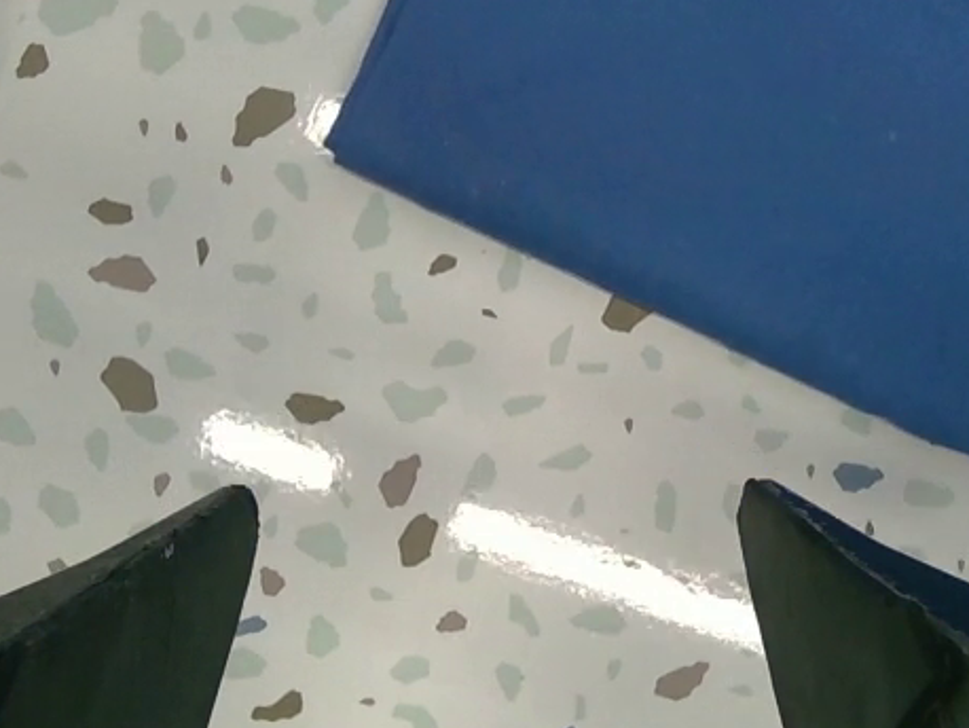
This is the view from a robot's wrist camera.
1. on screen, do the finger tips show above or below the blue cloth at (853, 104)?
below
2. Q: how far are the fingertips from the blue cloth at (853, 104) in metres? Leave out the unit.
0.22
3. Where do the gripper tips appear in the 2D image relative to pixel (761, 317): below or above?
below
